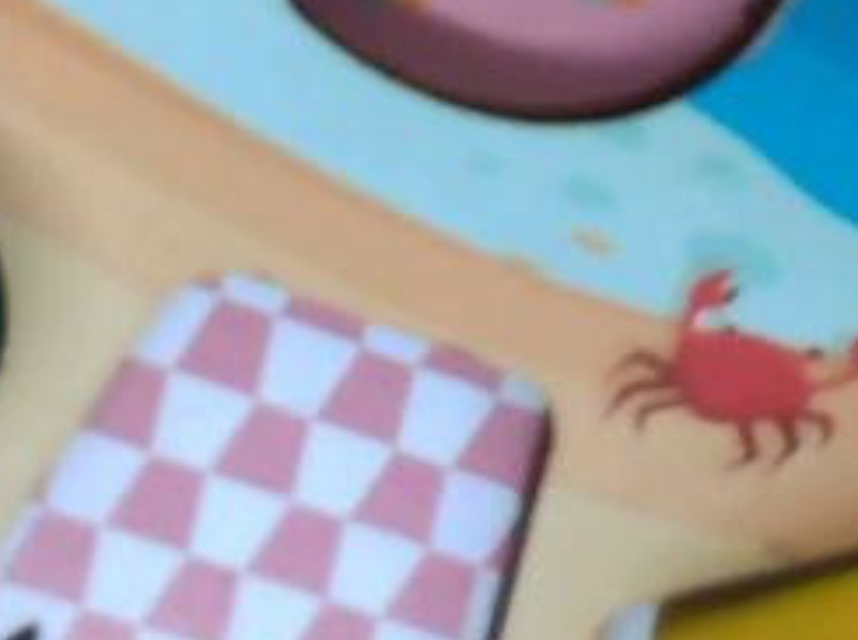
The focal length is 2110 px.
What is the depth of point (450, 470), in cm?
13.1
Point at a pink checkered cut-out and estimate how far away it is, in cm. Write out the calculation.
Position in the image: (239, 603)
Endpoints: (49, 481), (489, 635)
Size in pixels = √((489 − 49)² + (635 − 481)²) = 466 px
Actual size ≈ 2.9 cm
Distance = focal length × actual size ÷ size in pixels = 2110 × 2.9 ÷ 466 = 13.1 cm
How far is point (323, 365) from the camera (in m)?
0.128
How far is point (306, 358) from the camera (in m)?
0.128
